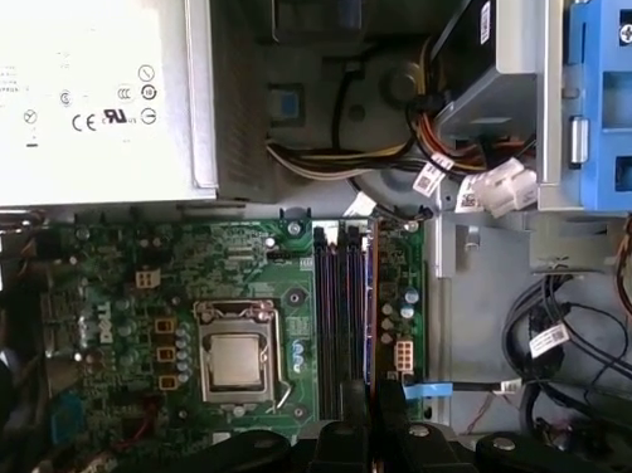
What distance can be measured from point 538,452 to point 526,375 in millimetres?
223

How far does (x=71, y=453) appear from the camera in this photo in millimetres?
320

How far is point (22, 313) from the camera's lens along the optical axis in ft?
0.829

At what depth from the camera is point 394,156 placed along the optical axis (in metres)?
0.304

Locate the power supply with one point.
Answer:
(57, 72)

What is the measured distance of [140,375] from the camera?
12.57 inches

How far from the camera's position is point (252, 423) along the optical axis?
319 millimetres

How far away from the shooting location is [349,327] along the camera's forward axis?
30.6cm

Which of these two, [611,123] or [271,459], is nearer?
[271,459]

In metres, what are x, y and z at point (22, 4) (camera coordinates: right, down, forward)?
(-0.095, -0.075, 0.167)

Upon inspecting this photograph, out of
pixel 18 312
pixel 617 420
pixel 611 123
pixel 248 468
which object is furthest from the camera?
pixel 617 420

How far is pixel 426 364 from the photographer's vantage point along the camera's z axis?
32.0 cm

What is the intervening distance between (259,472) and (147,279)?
226 mm

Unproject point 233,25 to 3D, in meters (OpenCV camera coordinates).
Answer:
(-0.033, -0.085, 0.208)

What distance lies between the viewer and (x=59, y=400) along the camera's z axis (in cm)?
31.0

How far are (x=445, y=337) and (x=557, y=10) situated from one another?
0.722ft

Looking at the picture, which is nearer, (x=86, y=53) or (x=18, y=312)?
(x=86, y=53)

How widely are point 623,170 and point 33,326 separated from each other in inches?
10.89

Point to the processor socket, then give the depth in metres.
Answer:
(234, 359), 0.311 metres
